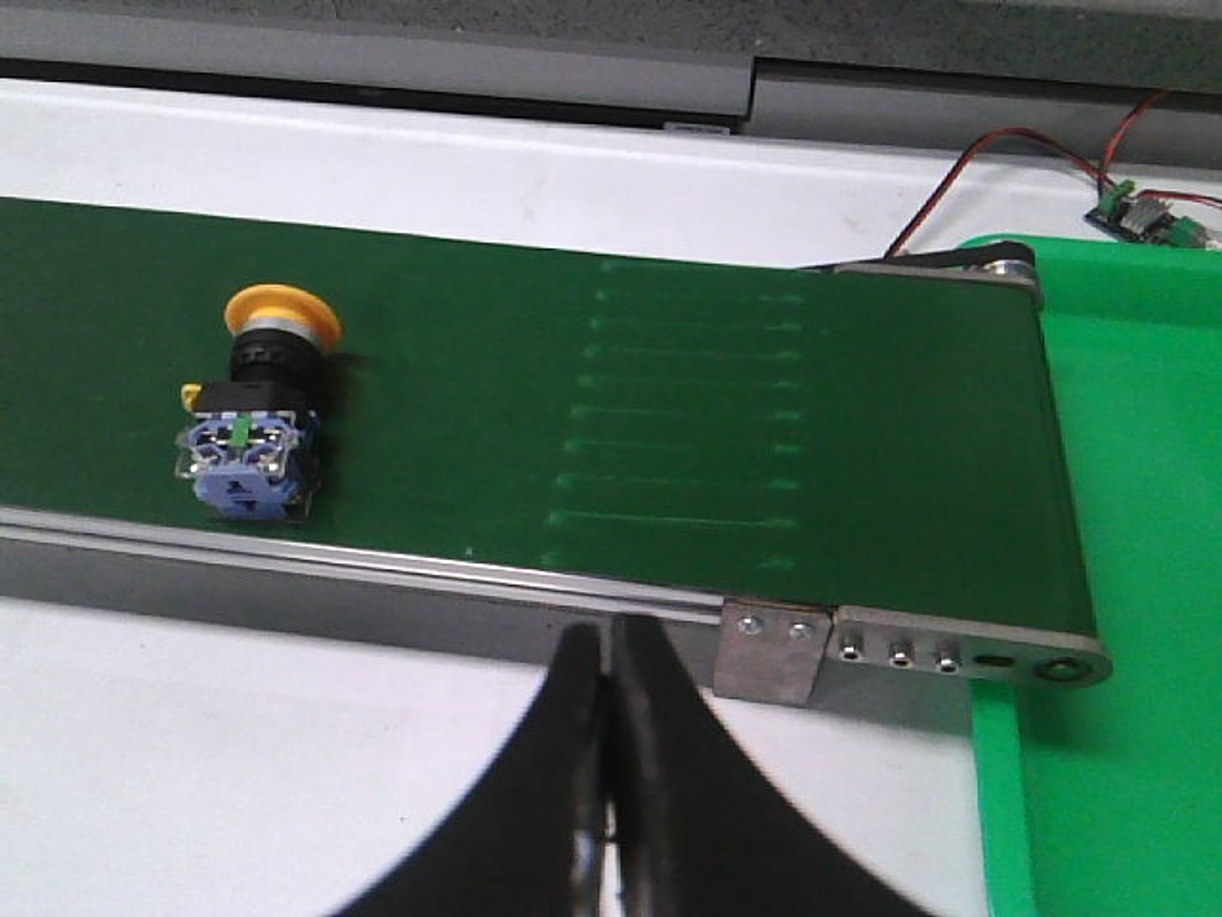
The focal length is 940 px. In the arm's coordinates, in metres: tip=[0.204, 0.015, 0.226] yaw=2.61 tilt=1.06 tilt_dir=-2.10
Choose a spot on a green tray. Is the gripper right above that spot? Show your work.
Green tray: pixel (1127, 575)
Where the gripper would land: below the image
Gap right in the image ~ 0.190 m
Gap up in the image ~ 0.140 m
Image right, in the arm's axes = (cos(yaw), sin(yaw)) = (cos(2.61), sin(2.61)) = (-0.862, 0.507)
Image up, in the arm's axes = (-sin(yaw), cos(yaw)) = (-0.507, -0.862)
Move = gap right * image right + gap up * image up = 0.190 * (-0.862, 0.507) + 0.140 * (-0.507, -0.862) = (-0.235, -0.024) m
New position = tip + move = (0.204, 0.015) + (-0.235, -0.024) = (-0.031, -0.009) m
Length of the move = sqrt((-0.235)**2 + (-0.024)**2) = 0.236 m
Lined up (within 0.02 m)? 0.236 >= 0.02, so no
